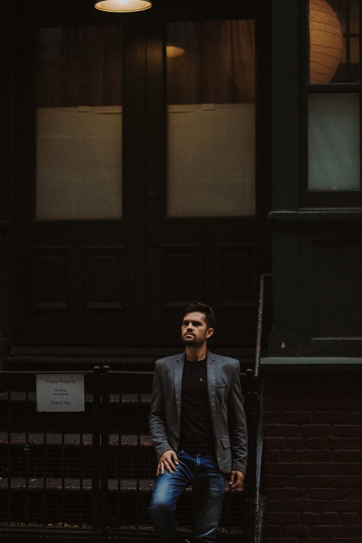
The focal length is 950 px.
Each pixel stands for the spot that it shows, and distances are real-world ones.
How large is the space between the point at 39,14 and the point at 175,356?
3.73 metres

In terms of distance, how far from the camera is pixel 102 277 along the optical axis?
26.7 feet

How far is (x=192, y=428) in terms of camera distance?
19.6 ft

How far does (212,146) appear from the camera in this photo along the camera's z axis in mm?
8099

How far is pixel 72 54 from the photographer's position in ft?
27.2

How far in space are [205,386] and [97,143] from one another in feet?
9.95

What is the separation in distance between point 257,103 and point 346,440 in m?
2.91

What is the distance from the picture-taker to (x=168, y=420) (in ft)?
19.6

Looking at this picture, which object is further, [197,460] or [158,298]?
[158,298]

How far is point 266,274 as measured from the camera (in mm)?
7652

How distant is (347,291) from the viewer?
22.8 ft

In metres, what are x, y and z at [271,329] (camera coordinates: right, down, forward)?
(0.69, 0.44, 7.25)

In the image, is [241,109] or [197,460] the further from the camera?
[241,109]

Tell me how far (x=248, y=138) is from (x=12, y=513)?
358 centimetres

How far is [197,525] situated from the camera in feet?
19.3

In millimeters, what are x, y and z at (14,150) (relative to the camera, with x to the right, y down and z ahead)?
(-1430, -1036, 8216)

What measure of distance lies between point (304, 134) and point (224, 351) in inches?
76.5

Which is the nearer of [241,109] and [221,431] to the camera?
[221,431]

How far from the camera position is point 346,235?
6.95 m

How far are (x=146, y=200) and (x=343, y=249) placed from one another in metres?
1.91

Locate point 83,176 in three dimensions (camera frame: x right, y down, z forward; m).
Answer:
(-0.84, -0.82, 8.24)
